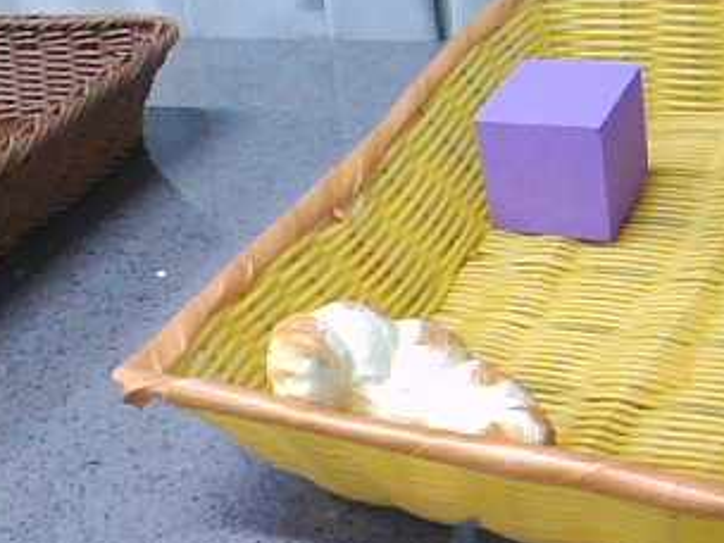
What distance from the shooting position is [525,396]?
0.371m

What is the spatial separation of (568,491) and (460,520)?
6.0cm

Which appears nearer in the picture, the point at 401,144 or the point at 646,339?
the point at 646,339

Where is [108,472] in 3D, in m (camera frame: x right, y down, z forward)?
(-0.096, 0.076, 0.445)

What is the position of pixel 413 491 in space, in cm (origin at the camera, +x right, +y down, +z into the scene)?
(1.6, 7.0, 36.6)

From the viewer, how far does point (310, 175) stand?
0.661 metres

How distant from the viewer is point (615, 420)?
420 millimetres

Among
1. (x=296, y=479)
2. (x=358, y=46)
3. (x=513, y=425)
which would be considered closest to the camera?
(x=513, y=425)

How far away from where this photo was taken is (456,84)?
0.578 meters

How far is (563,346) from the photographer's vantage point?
46.8cm

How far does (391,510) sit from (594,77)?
236 mm

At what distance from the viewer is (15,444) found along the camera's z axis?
1.543 feet

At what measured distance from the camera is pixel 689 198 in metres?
0.555

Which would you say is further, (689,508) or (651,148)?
(651,148)

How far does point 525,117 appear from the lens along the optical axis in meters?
0.516

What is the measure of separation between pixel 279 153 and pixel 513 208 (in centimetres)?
19.5

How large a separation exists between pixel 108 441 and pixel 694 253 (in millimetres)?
264

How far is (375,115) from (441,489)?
0.405m

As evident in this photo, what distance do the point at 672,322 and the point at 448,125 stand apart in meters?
0.156

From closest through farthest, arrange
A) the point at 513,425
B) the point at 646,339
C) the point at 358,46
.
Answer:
the point at 513,425 < the point at 646,339 < the point at 358,46

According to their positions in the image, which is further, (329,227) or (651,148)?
(651,148)

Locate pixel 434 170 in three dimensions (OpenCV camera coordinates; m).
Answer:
(0.034, -0.047, 0.547)

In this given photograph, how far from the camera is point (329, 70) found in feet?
2.636
